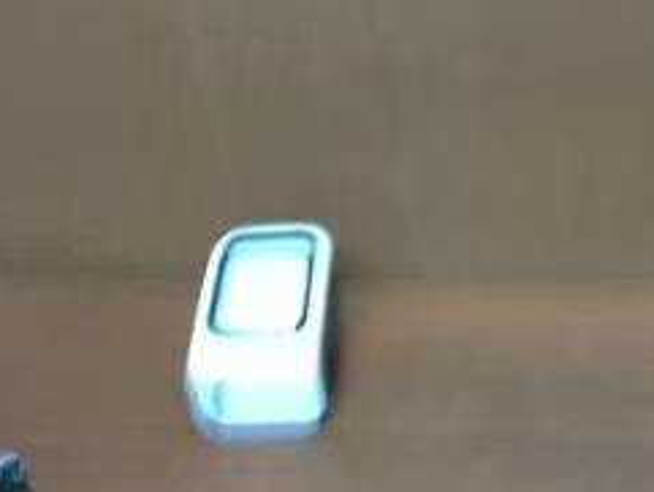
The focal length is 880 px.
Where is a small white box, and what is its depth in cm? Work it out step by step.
Position in the image: (261, 324)
Edge pixels: (255, 440), (262, 225)
Size in the image = √((262 − 255)² + (440 − 225)²) = 215 px
Actual size ≈ 15.2 cm
Depth = focal length × actual size / size in the image = 880 × 15.2 / 215 = 62.2 cm
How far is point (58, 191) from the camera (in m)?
0.755
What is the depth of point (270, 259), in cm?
63.5
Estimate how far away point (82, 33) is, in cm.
66.6
